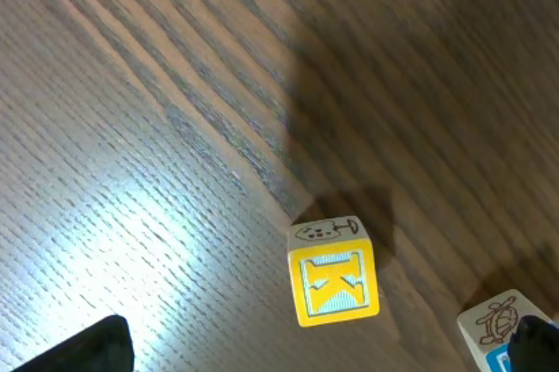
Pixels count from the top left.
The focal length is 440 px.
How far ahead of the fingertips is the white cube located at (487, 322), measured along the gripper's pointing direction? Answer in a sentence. Along the tool axis, the white cube located at (487, 322) sits beyond the tool tip by 2.7 inches.
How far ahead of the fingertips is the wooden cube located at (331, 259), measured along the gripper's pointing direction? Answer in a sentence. Along the tool axis, the wooden cube located at (331, 259) sits beyond the tool tip by 2.2 inches.
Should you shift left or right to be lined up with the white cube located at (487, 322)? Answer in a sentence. The side of the gripper that the white cube located at (487, 322) is on is the right.
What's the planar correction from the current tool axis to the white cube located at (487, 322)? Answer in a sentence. The in-plane displacement from the gripper axis to the white cube located at (487, 322) amounts to 2.8 inches to the right and 2.3 inches down.
